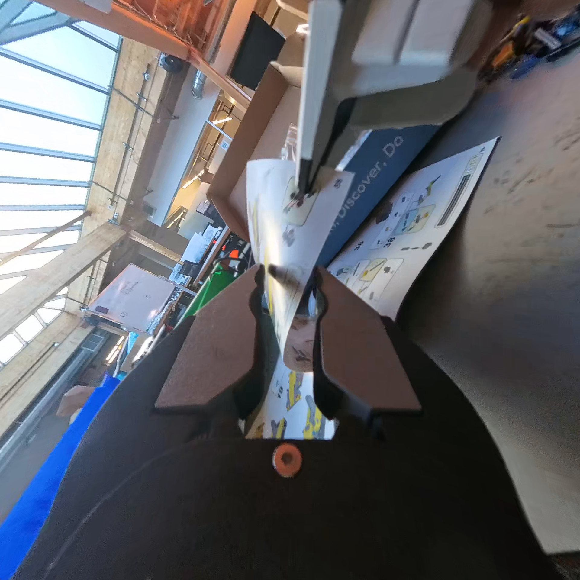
(1) Which of the surface at <327, 356> or the grey table at <502, 282> is the shorter distance from the camera?
Solution: surface at <327, 356>
(2) Which object, the surface at <396, 306> or the surface at <196, 273>, has more distance to the camera?
Solution: surface at <196, 273>
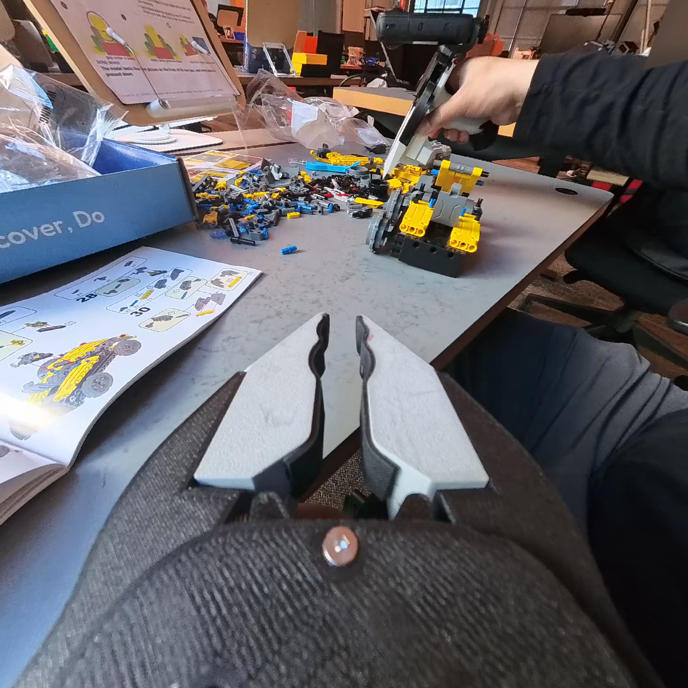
(3) Which of the grey desk at <335, 271> or the open instruction booklet at <111, 327> is the shorter distance from the camera?
Solution: open instruction booklet
(4) Which object, the surface at <302, 249> or the surface at <64, 487>, has more distance to the camera?
Solution: surface at <302, 249>
